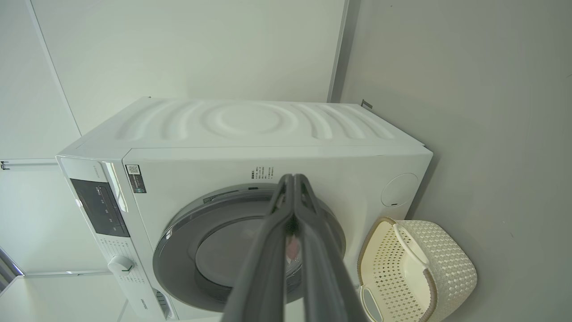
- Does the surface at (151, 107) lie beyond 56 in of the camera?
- no
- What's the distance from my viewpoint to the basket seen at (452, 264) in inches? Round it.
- 17 in
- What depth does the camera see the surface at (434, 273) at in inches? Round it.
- 16 in
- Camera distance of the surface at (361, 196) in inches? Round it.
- 20 in
